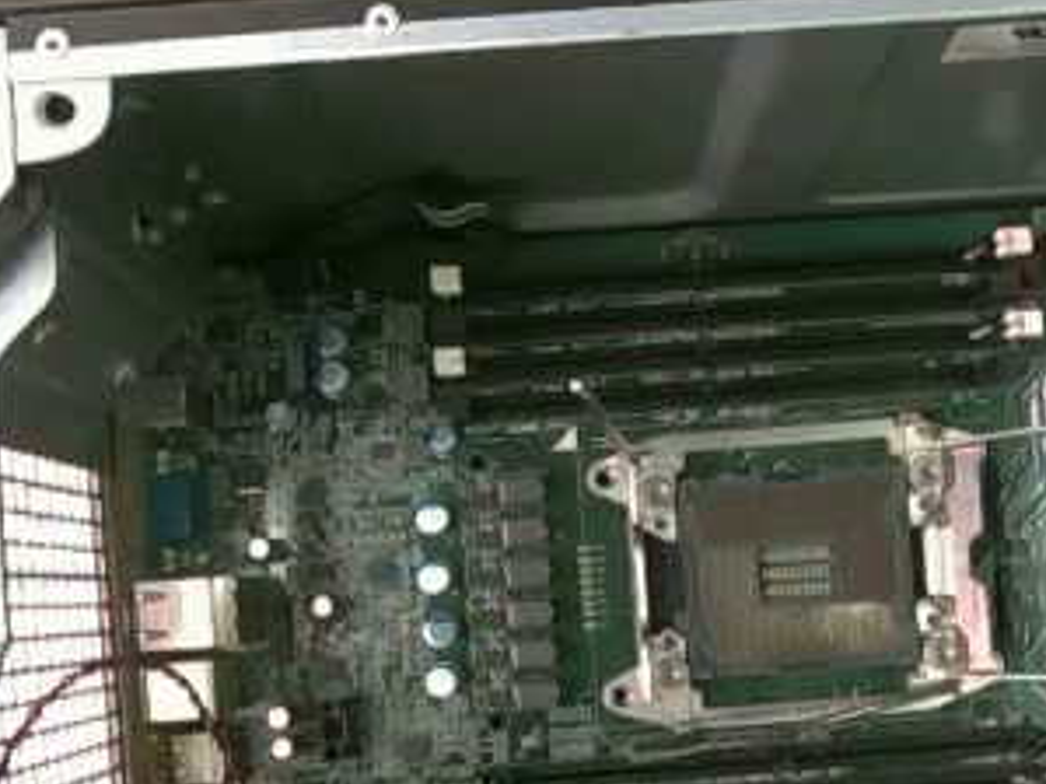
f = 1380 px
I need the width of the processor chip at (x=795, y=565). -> 5.9 cm
